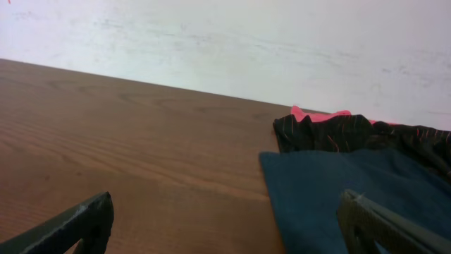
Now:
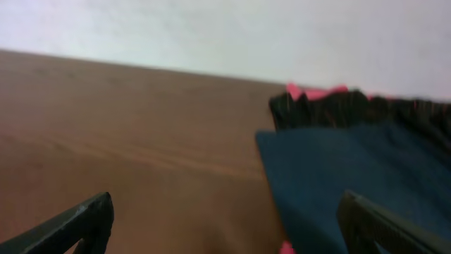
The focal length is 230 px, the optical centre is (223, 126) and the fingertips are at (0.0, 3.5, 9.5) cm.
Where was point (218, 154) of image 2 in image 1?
[221, 172]
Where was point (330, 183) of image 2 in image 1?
[333, 208]
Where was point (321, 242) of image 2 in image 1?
out of view
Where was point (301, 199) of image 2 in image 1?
[304, 222]
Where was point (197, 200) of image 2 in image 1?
[200, 218]
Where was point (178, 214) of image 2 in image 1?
[180, 231]
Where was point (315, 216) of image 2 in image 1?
[318, 240]
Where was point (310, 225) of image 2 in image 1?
[313, 249]
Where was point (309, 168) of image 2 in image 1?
[312, 191]
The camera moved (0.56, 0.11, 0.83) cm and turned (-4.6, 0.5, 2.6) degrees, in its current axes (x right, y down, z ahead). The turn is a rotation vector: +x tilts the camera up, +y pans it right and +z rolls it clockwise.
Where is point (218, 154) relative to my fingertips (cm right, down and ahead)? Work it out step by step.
Match in image 1: (221, 172)
Lens distortion: small
With the camera's turn undone = (221, 172) rotated by (4.6, -0.5, -2.6) degrees = (221, 153)
Disparity in x = 221 − 218 = 3 px, too small to triangulate
Depth ≈ 35.3 cm
Right of the camera = (x − centre x) × depth / focal length = (218 − 223) × 35.3 / 230 = -0.8 cm
Down from the camera = (y − centre y) × depth / focal length = (154 − 126) × 35.3 / 230 = 4.3 cm
Offset = (right, down, depth) − fingertips = (-0.8, 4.3, 35.3) − (0.0, 3.5, 9.5) = (-0.8, 0.8, 25.8) cm
If I closed now, would that point be between the fingertips? no
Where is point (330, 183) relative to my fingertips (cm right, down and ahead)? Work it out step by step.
Match in image 1: (333, 208)
Lens distortion: small
With the camera's turn undone = (333, 208) rotated by (4.6, -0.5, -2.6) degrees = (331, 183)
Disparity in x = 331 − 330 = 1 px, too small to triangulate
Depth ≈ 30.6 cm
Right of the camera ≈ 14.4 cm
Down from the camera ≈ 7.8 cm
Offset = (right, down, depth) − fingertips = (14.4, 7.8, 30.6) − (0.0, 3.5, 9.5) = (14.4, 4.3, 21.1) cm
If I closed now, would that point be between the fingertips? no
